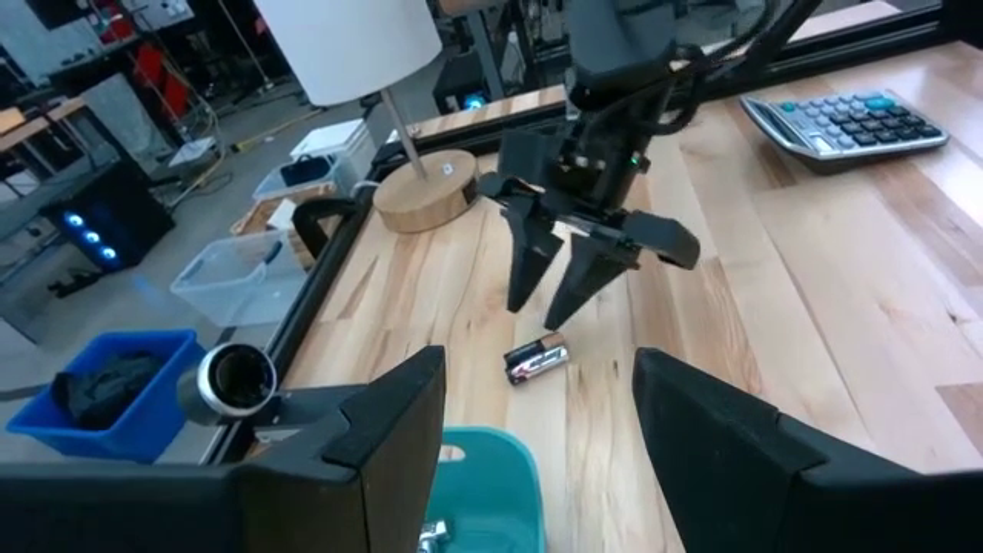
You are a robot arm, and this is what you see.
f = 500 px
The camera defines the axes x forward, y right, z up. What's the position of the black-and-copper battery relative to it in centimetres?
(38.1, 3.4, -5.6)
